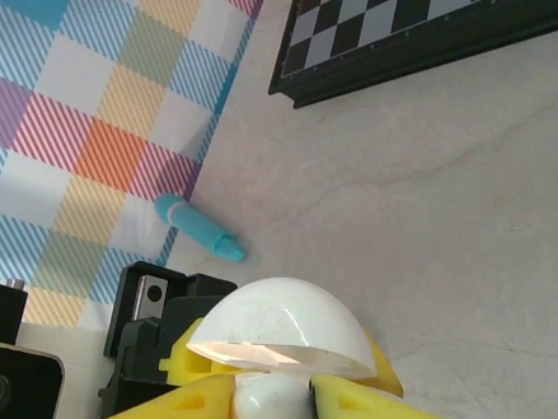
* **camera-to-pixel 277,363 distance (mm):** 102
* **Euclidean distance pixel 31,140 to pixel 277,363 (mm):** 687
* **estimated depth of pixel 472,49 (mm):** 418
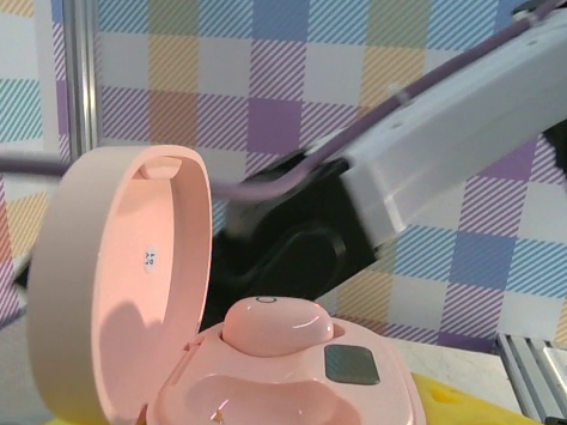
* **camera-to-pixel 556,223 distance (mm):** 699
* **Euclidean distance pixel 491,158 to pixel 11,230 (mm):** 696
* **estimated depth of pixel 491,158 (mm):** 259
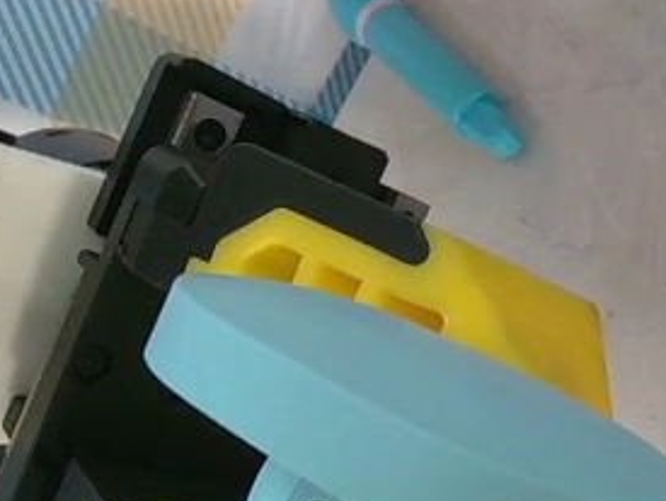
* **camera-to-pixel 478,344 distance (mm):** 114
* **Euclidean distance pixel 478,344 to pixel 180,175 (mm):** 58
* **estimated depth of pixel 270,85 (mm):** 755
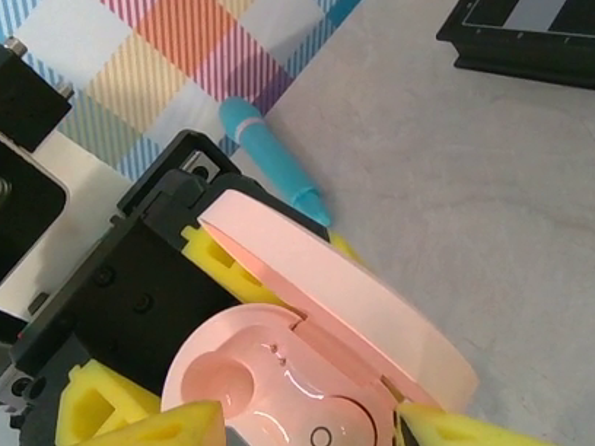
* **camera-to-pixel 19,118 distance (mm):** 136
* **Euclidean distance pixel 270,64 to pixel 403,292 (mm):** 390
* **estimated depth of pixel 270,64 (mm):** 726
